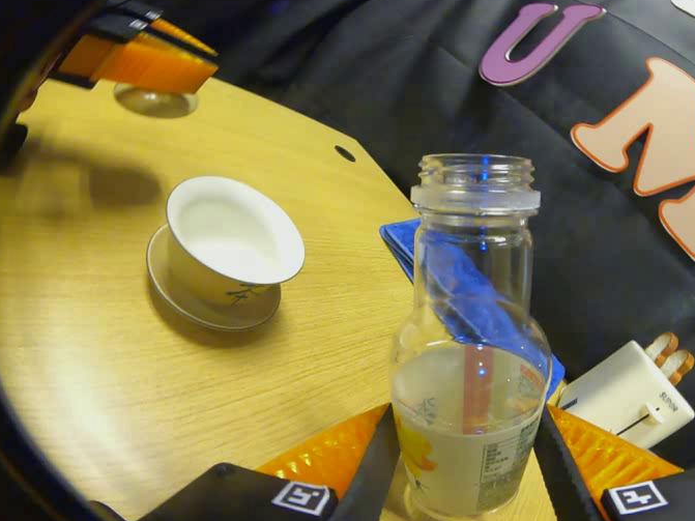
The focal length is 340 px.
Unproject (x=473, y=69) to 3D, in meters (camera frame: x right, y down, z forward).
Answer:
(0.226, -0.474, 0.570)

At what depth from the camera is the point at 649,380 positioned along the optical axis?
21.6cm

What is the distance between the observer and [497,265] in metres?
0.079

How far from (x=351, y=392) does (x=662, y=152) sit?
23.45 inches

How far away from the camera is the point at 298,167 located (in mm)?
505

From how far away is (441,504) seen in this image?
0.100 metres

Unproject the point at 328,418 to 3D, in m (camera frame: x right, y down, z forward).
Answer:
(-0.021, 0.117, 0.200)

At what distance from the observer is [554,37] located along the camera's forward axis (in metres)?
0.437

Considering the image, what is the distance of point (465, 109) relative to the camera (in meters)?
0.595

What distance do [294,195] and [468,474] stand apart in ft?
1.319

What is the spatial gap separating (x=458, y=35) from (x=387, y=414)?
2.691 ft

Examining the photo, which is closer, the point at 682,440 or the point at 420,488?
the point at 420,488

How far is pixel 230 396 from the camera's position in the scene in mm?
179

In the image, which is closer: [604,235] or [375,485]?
[375,485]

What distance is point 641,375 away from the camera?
22.8cm

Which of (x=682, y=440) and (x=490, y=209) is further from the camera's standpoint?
(x=682, y=440)

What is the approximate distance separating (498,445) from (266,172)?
43.2cm
